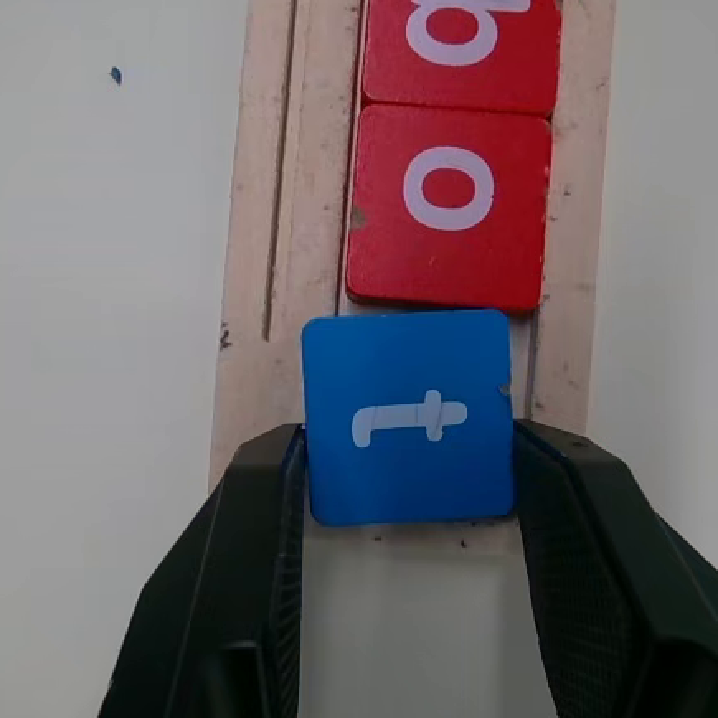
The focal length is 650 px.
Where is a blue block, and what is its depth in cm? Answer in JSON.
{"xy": [408, 423], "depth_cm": 9.0}
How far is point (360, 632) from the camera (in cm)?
10.7
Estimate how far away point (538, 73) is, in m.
0.098
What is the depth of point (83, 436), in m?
0.113
